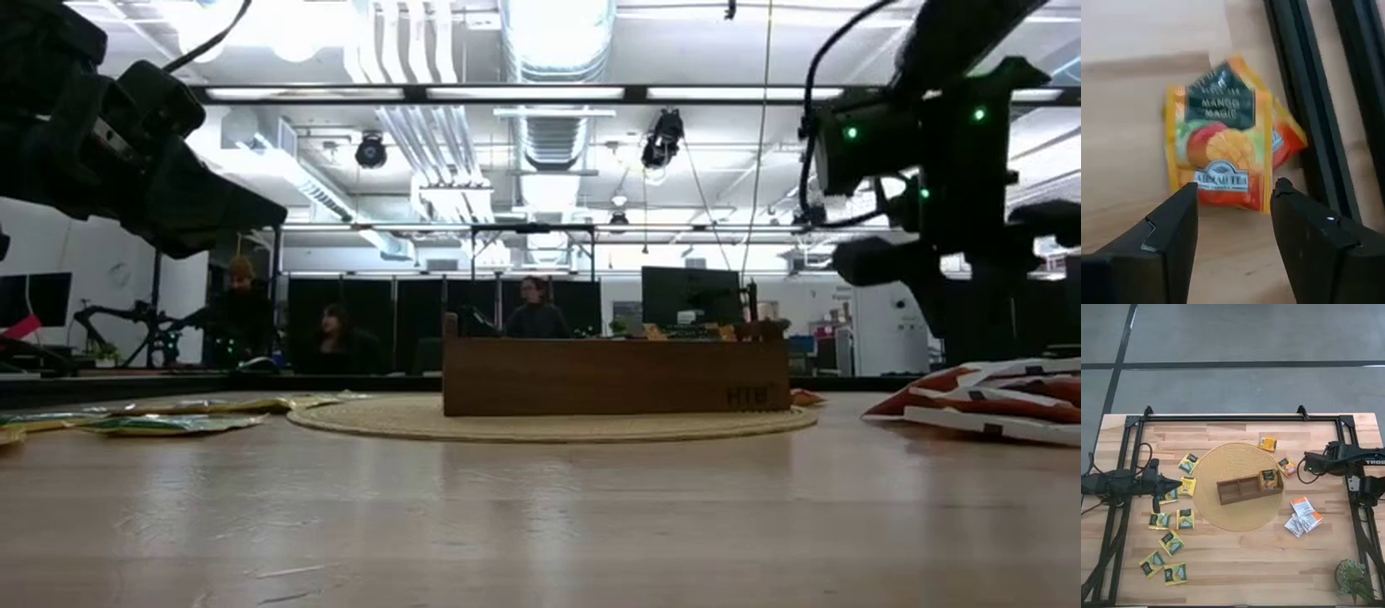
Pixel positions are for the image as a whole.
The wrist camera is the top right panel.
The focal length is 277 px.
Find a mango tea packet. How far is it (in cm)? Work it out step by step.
Position in the image: (1219, 134)
Edge pixels: (1217, 205), (1220, 92)
Apparent span = sqrt((1220 - 1217)**2 + (205 - 92)**2) = 113 px
True span ~ 7.3 cm
Depth = focal length * true span / apparent span = 277 * 7.3 / 113 = 17.9 cm
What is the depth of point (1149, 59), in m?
0.18
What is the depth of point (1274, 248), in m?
0.18
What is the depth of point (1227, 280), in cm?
17.7
